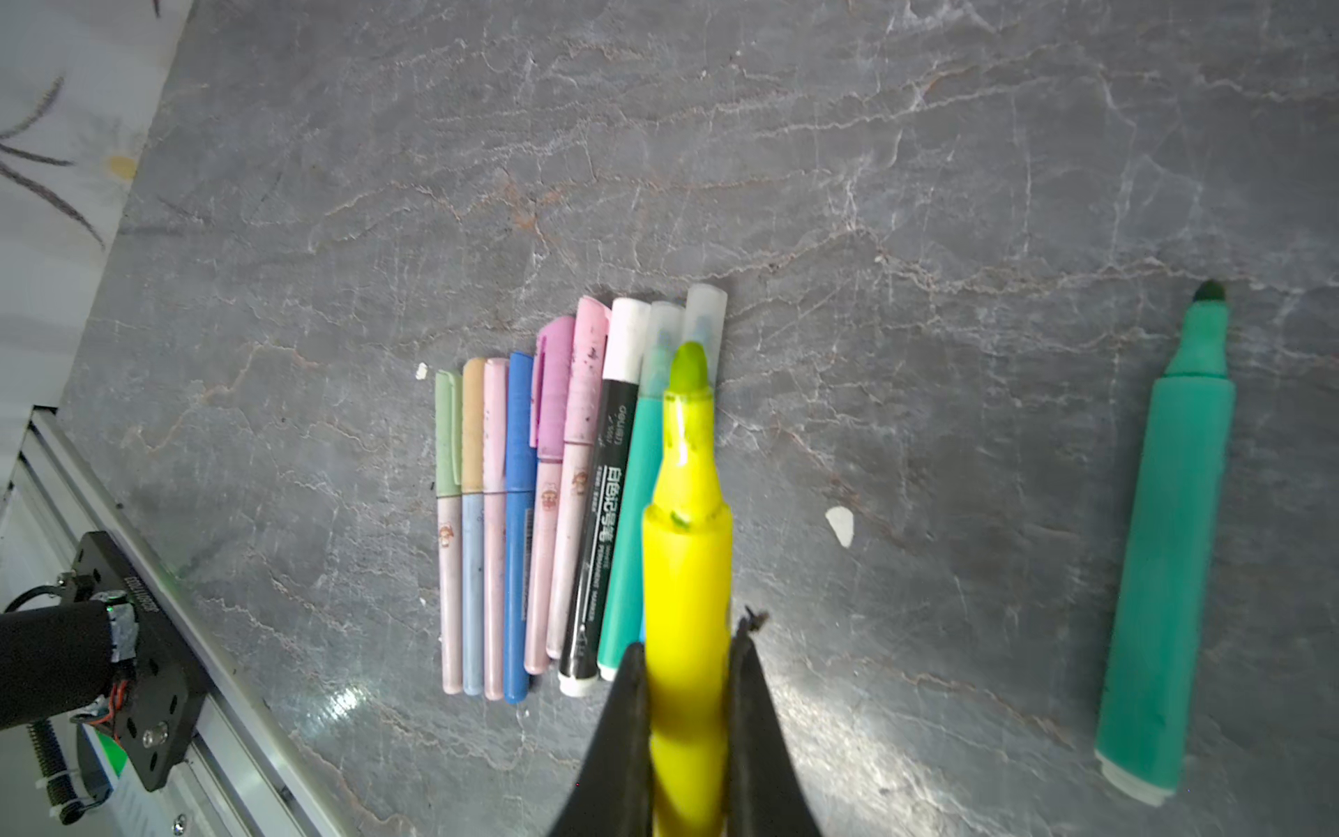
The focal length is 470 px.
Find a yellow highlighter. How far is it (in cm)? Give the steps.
Pixel: (685, 524)
Endpoints: (644, 589), (730, 589)
Span in pixels = 730 - 644 = 86 px
Real span: about 1.4 cm
Depth = focal length * real span / span in pixels = 470 * 1.4 / 86 = 7.7 cm
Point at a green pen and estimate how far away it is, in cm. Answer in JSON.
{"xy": [1169, 545], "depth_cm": 11.8}
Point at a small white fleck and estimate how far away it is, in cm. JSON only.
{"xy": [839, 515], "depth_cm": 16.0}
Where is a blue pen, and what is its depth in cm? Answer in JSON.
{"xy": [523, 460], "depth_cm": 20.4}
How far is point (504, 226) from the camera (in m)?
0.240
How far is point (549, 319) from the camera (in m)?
0.221
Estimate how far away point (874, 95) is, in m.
0.173
